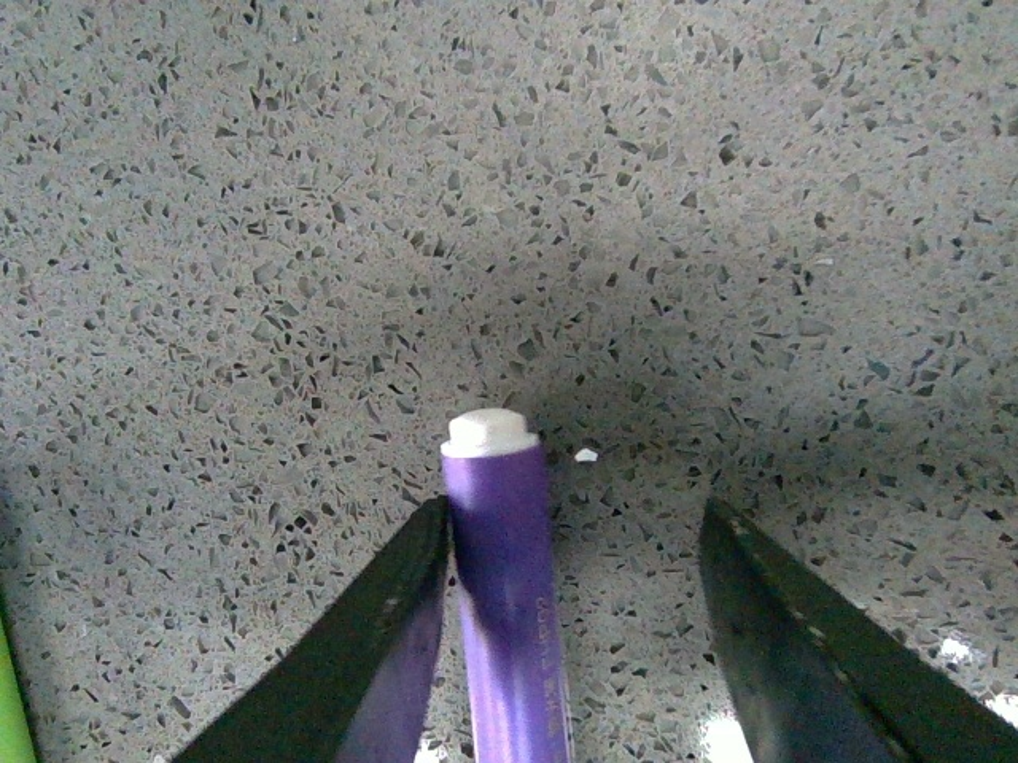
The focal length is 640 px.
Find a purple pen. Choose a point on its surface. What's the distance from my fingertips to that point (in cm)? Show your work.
Where the fingertips would meet: pixel (564, 524), depth ~ 10.2 cm
Purple pen: pixel (493, 460), depth ~ 9.5 cm
Forward = object depth - fingertip depth = 9.5 - 10.2 = -0.7 cm
Right of the fingertips ~ -1.1 cm
Down from the fingertips ~ -1.1 cm
Distance = sqrt(forward**2 + right**2 + down**2) = sqrt((-0.7)**2 + (-1.1)**2 + (-1.1)**2) = 1.7 cm
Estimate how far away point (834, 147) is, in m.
0.100
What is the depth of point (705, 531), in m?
0.100
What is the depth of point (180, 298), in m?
0.116
